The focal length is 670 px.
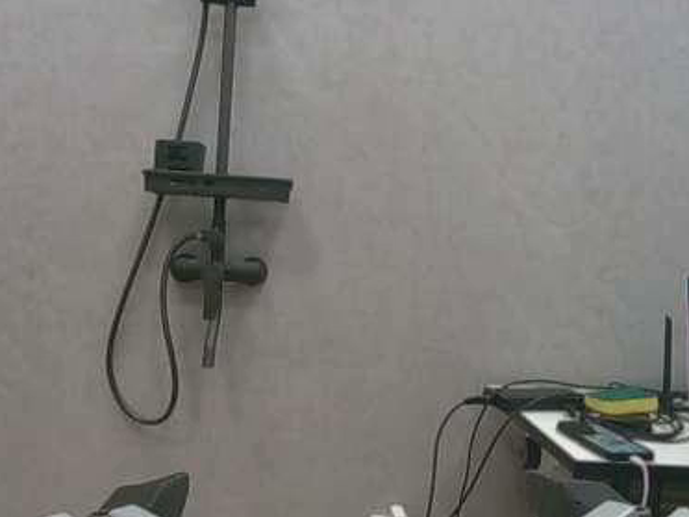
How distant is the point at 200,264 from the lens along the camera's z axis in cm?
132.0

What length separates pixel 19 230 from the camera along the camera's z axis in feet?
4.415

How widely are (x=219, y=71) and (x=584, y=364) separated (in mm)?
989

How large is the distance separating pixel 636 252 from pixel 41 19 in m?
1.325

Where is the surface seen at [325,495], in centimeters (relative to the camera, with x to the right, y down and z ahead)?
(-4.1, 51.5, 142.7)

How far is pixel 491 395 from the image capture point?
1.237 meters

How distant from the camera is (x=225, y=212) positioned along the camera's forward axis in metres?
1.330

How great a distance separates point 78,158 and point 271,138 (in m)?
0.395

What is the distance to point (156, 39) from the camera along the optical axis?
4.468ft

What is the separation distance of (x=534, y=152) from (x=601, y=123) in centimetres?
15.5

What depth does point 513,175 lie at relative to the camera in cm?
144.6

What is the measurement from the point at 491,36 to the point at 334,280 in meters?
0.599

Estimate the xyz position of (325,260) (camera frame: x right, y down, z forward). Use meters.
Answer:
(-0.041, 0.006, 1.411)

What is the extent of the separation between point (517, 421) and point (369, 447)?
0.366 metres

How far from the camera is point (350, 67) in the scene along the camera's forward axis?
1405 millimetres

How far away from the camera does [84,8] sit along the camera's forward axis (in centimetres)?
134.6

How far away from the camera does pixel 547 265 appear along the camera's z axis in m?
1.459

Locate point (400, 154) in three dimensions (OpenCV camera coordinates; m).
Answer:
(0.116, -0.213, 1.421)
